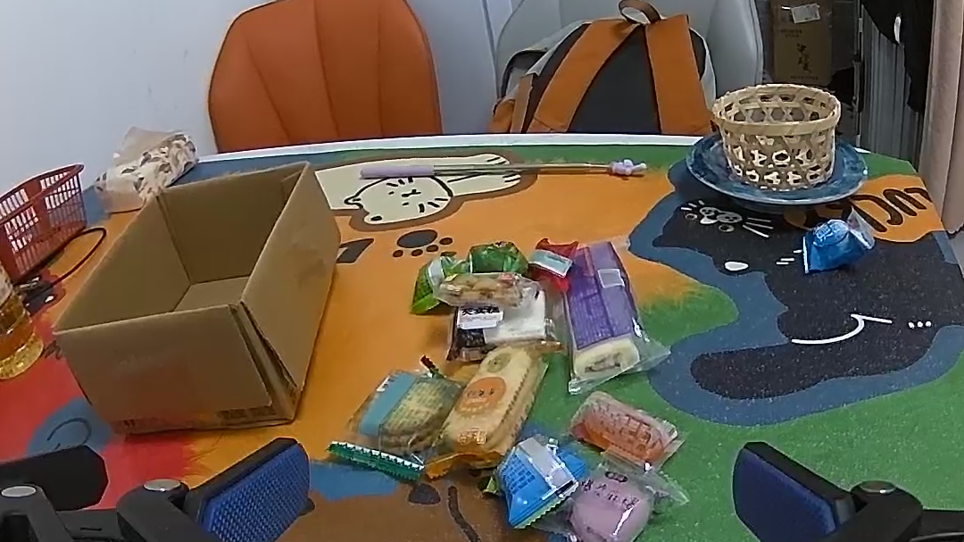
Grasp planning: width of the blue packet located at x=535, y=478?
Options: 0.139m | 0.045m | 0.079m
0.045m
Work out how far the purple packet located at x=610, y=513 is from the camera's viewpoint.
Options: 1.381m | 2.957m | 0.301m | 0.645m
0.301m
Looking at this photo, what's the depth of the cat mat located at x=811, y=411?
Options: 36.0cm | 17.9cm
36.0cm
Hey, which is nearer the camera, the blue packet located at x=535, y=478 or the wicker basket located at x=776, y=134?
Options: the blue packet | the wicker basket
the blue packet
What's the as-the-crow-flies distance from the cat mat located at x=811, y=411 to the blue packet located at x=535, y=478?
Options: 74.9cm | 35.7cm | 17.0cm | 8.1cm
17.0cm
